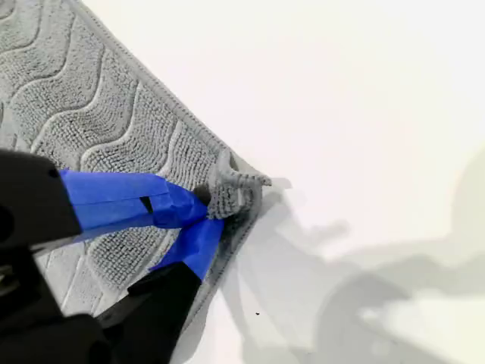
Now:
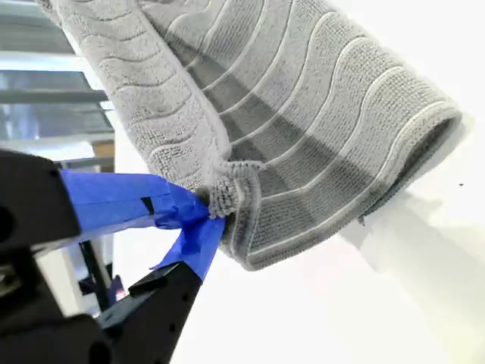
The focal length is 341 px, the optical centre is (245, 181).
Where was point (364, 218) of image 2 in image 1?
hidden
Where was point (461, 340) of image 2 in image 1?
out of view
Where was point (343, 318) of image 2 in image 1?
out of view
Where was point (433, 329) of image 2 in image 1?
out of view
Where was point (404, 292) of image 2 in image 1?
out of view
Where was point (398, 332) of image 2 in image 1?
out of view
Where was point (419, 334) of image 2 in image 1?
out of view
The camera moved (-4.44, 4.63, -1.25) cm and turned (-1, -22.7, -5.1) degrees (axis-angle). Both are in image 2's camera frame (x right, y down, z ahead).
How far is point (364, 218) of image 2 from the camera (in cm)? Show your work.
Match in image 1: hidden, so can't triangulate
Depth by eye ≈ 20.0 cm
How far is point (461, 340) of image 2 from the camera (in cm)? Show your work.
Match in image 1: out of view, so can't triangulate
Depth by eye ≈ 16.9 cm
